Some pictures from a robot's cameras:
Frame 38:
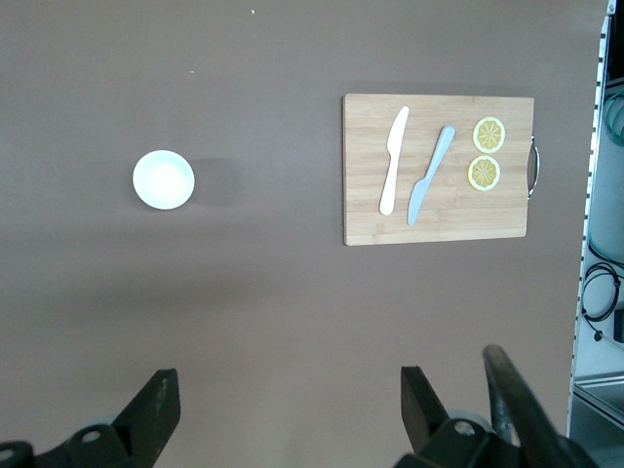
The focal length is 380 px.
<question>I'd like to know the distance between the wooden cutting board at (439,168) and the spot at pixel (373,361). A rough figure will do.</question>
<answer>14 in</answer>
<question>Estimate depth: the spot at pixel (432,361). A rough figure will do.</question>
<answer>27 in</answer>
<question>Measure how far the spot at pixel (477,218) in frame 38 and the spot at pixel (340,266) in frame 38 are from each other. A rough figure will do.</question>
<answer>10 in</answer>
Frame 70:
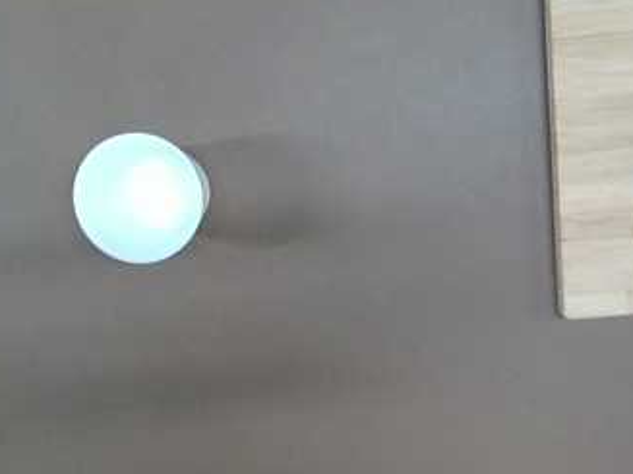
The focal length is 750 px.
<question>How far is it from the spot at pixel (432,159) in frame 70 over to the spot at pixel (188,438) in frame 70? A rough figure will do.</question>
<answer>11 in</answer>
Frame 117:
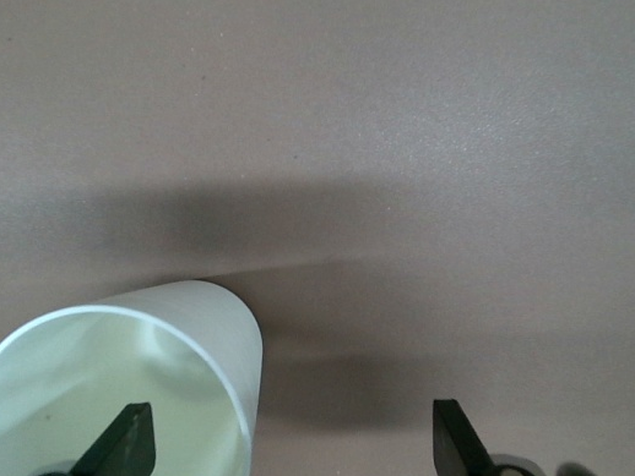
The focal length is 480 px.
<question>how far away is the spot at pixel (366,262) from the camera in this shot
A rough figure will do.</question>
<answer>8 in</answer>
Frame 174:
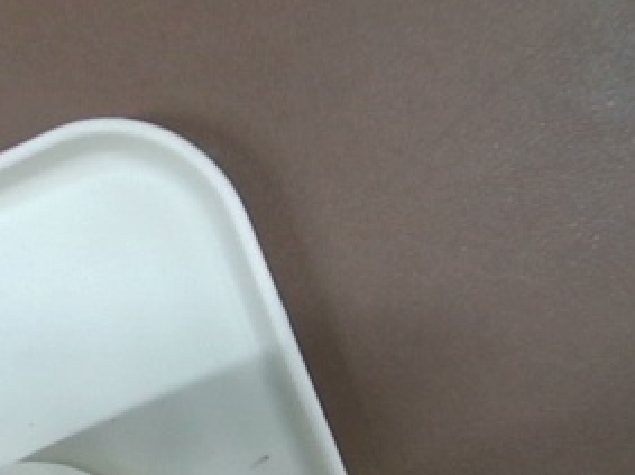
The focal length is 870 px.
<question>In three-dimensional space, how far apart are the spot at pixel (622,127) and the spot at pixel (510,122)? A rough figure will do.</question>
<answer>1 in</answer>
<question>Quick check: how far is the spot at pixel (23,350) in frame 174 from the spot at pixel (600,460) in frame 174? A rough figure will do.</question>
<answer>5 in</answer>
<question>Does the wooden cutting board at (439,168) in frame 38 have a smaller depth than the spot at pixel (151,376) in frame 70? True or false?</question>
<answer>false</answer>
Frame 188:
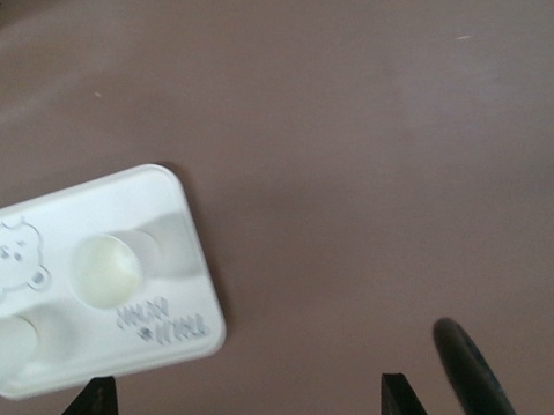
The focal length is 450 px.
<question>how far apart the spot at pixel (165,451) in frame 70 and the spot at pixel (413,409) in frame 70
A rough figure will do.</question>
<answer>7 in</answer>
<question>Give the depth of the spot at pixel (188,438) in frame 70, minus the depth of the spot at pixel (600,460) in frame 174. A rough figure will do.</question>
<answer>14 in</answer>
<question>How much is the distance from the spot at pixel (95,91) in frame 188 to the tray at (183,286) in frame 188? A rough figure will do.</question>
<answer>9 in</answer>
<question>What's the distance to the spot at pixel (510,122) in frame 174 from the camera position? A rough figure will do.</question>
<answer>8 in</answer>
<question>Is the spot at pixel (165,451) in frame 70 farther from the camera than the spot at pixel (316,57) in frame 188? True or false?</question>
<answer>true</answer>
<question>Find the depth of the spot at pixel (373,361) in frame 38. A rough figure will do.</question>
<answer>26 in</answer>
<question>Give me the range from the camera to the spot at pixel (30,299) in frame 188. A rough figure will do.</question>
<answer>21 in</answer>
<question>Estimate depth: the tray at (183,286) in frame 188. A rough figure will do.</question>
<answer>20 in</answer>
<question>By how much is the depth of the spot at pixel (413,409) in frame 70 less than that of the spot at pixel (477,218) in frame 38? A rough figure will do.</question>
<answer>5 in</answer>
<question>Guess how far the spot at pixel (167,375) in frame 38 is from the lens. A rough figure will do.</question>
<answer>6 in</answer>
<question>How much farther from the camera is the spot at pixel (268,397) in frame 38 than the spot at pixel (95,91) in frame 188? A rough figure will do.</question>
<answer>6 in</answer>
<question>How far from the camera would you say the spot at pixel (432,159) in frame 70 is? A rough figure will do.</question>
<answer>20 in</answer>
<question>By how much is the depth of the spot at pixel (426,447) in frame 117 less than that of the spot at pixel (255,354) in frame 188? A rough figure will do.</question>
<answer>12 in</answer>
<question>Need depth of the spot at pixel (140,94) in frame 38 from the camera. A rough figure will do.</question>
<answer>22 in</answer>
